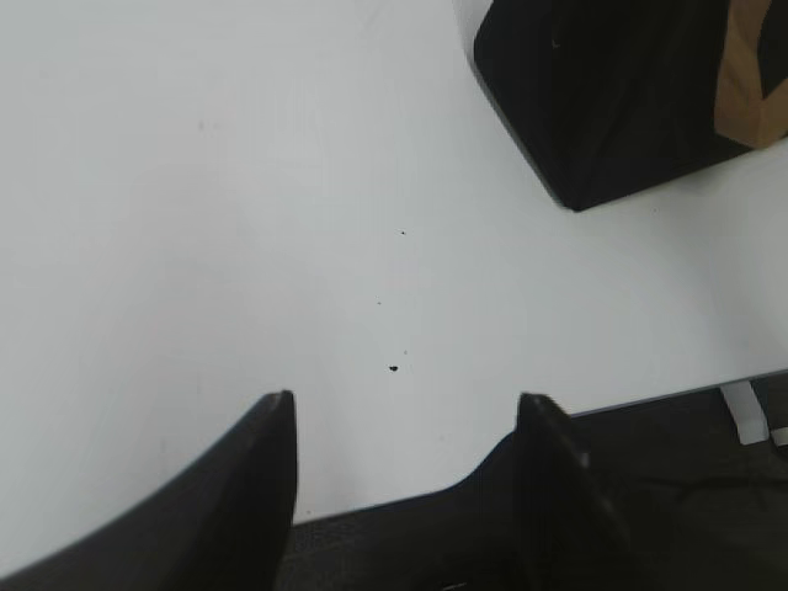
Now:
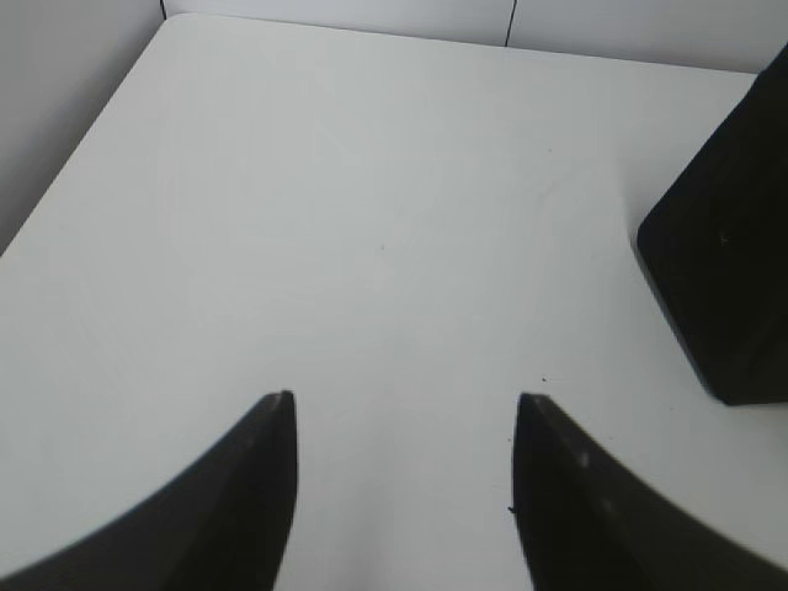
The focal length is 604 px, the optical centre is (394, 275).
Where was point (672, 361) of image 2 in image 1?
[523, 180]
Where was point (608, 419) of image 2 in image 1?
[471, 255]
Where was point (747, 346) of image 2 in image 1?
[588, 154]
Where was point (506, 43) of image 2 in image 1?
out of view
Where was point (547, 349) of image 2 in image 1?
[402, 198]
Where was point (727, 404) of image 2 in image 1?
[575, 211]
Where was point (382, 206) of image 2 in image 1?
[189, 72]
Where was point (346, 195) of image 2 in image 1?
[142, 66]
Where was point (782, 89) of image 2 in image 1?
out of view
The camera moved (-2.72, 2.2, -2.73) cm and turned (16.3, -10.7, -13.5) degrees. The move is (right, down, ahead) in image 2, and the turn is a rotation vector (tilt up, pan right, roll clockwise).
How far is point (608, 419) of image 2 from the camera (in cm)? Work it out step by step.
Match in image 1: (471, 255)
Lens distortion: small
With the camera's turn undone = (471, 255) rotated by (-16.3, 10.7, 13.5) degrees = (576, 467)
Disparity in y = 467 − 419 = 48 px
Pixels from centre = 467 − 275 = 192 px
Depth = (focal length × move down − pixels from centre × move ahead) ÷ disparity = (604 × 2.2 − 192 × (-2.73)) ÷ 48 = (1328.8 − (-524.16)) ÷ 48 = 1852.96 ÷ 48 = 38.6 cm
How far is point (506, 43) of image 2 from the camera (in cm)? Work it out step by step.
Match in image 1: out of view, so can't triangulate
Estimated depth ≈ 69.6 cm
